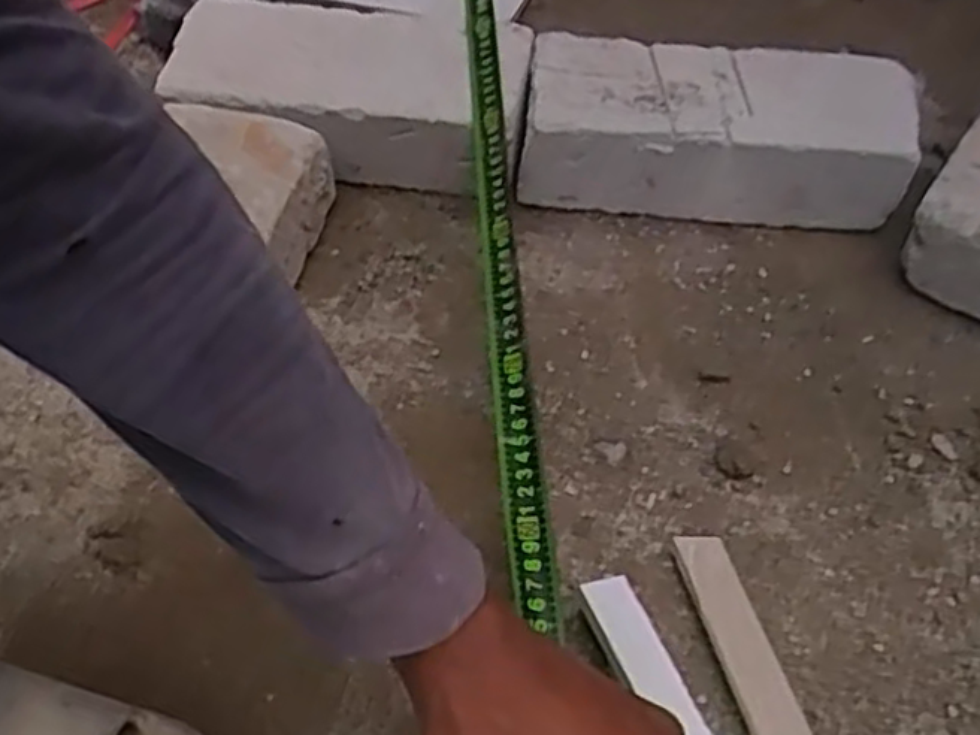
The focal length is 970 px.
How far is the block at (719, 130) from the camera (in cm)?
70.1
